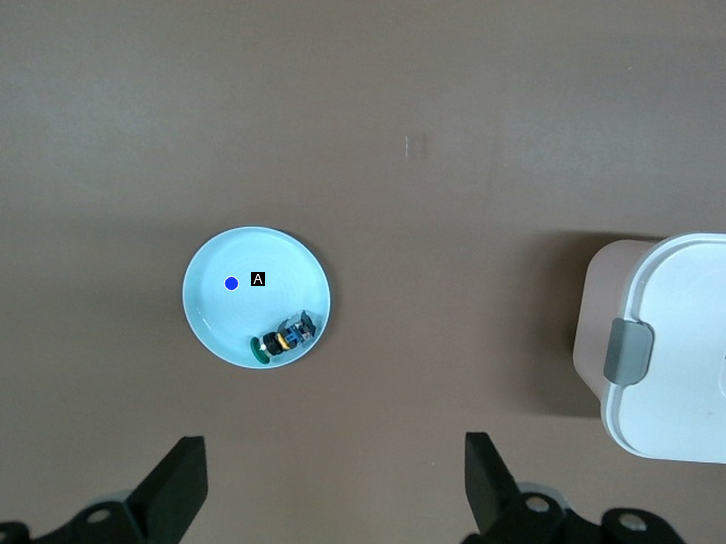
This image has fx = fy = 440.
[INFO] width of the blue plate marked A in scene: 189 millimeters.
